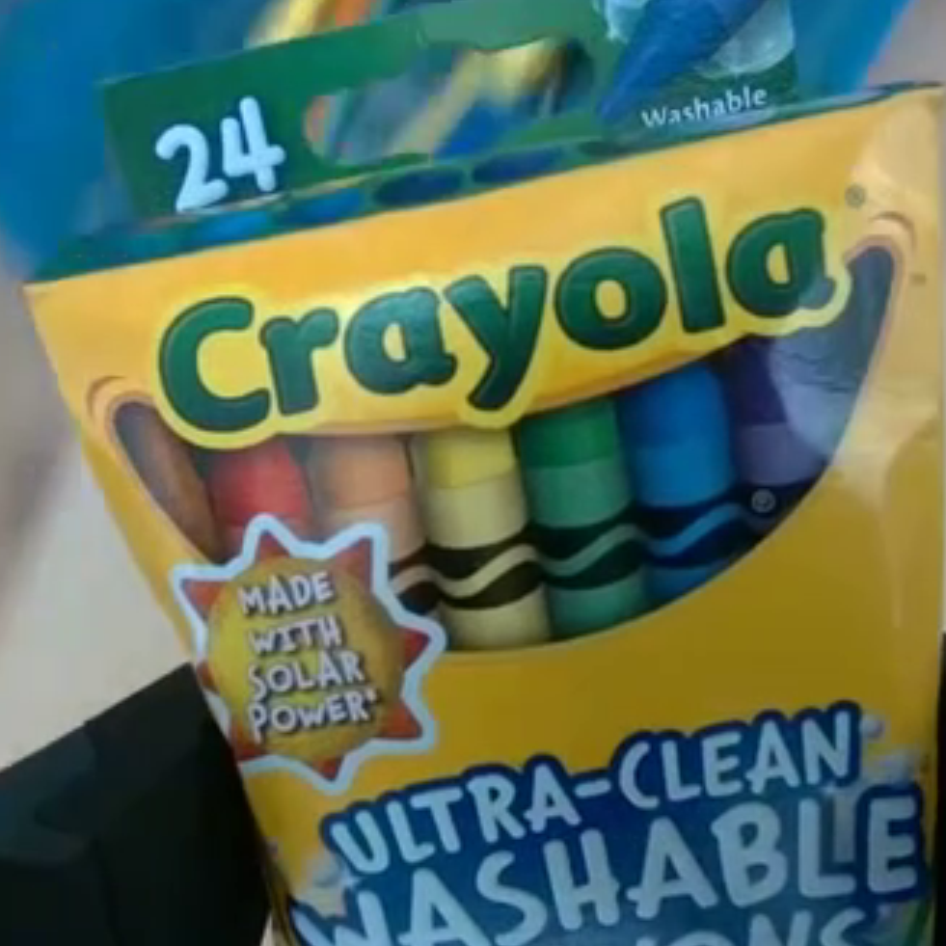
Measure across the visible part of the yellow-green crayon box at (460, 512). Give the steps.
Real span ≈ 6.6 cm
Endpoints: (115, 509), (942, 517)
Span in the image = sqrt((942 - 115)^2 + (517 - 509)^2) = 827 px
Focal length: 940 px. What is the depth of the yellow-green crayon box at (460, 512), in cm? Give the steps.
Distance from the camera = focal length * real span / span in the image = 940 * 6.6 / 827 = 7.5 cm
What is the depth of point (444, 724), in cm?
7.4
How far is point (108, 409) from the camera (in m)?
0.071
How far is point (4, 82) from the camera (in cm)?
21.3
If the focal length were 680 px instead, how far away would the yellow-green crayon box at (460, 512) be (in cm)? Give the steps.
Distance from the camera = focal length * real span / span in the image = 680 * 6.6 / 827 = 5.4 cm
